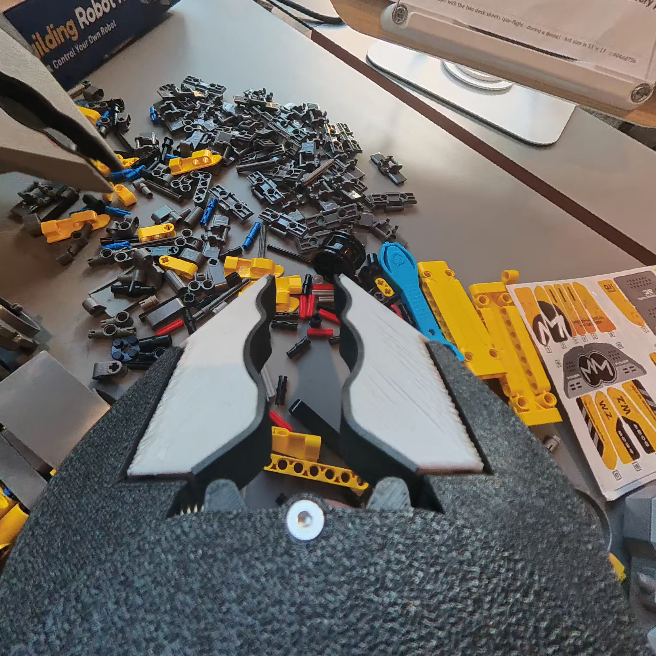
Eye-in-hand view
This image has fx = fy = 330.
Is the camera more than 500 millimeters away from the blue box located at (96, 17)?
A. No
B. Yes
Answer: A.
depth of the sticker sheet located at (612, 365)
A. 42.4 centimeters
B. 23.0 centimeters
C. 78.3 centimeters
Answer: B.
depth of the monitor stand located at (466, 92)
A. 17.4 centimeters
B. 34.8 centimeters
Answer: B.
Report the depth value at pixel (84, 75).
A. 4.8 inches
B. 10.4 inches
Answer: B.
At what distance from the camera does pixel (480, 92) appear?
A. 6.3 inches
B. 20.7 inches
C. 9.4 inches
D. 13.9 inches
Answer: D.
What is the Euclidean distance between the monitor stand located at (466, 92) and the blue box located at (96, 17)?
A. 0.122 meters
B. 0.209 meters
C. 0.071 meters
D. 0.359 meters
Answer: D.
